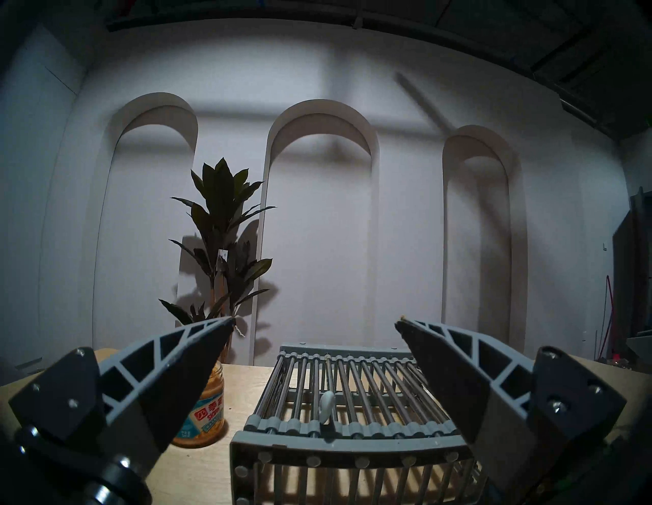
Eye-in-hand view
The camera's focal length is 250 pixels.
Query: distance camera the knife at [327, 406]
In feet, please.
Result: 0.6 feet or so.
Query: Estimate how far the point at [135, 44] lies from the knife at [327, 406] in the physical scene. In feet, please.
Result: The distance is about 9.6 feet.
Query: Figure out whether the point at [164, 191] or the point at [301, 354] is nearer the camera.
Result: the point at [301, 354]
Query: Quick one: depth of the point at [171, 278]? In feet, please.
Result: Roughly 5.6 feet.
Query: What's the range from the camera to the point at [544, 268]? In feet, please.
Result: It's 5.8 feet away.
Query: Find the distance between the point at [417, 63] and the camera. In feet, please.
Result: 6.1 feet from the camera.
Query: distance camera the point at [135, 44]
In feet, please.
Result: The depth is 5.4 feet.
